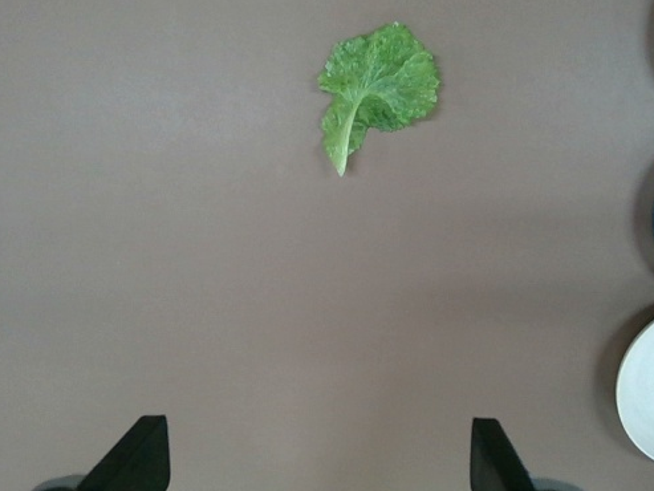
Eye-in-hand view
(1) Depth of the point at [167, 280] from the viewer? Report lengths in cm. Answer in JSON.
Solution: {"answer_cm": 64.3}
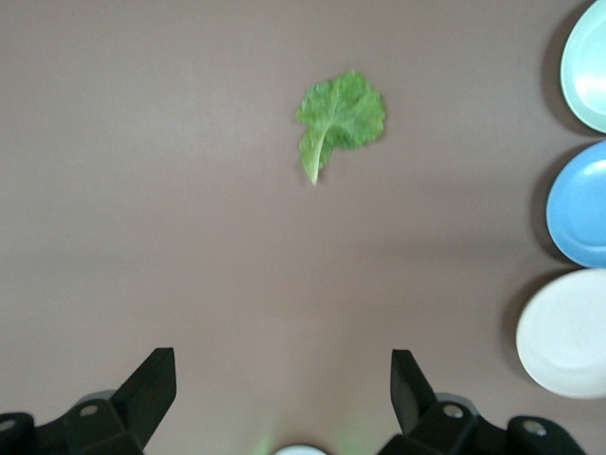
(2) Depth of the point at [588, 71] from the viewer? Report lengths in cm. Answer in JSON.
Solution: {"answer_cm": 51.7}
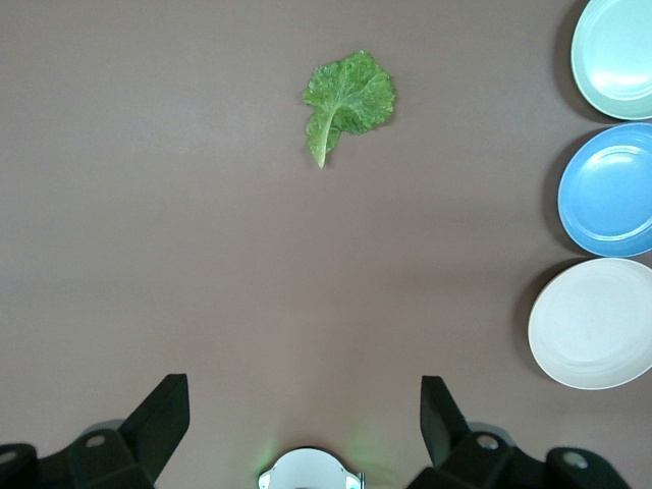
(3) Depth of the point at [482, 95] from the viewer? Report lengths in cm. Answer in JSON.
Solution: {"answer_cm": 57.9}
